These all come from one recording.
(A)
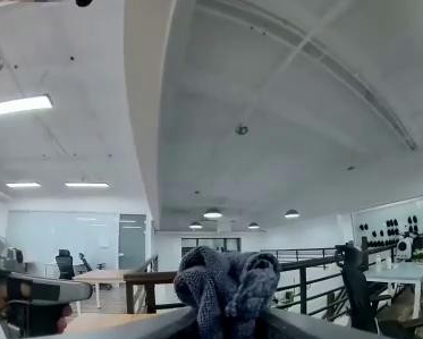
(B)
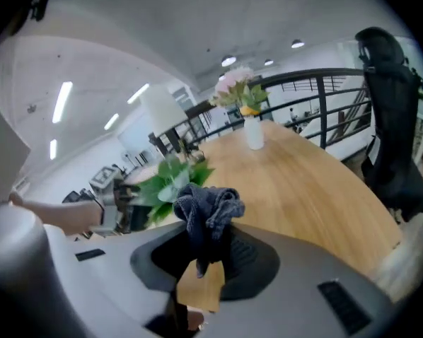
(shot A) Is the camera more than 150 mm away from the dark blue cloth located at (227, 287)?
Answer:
no
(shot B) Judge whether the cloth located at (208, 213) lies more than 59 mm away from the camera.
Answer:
yes
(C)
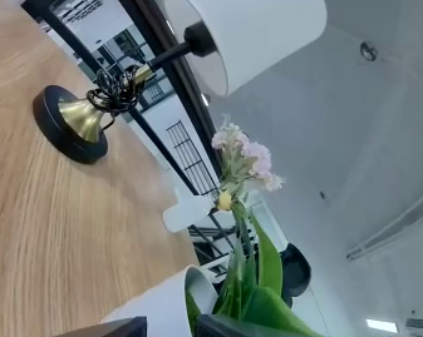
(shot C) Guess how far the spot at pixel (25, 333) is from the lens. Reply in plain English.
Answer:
I'd estimate 49 mm.
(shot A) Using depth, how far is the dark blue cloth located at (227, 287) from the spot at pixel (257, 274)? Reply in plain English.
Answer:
Around 18 mm, point to point.
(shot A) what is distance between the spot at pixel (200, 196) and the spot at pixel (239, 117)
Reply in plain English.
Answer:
Estimated: 3066 mm.
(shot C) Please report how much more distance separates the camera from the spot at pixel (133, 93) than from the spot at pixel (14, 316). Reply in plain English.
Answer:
Estimated 190 mm.
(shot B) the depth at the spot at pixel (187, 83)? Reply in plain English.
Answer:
3209 mm or so.
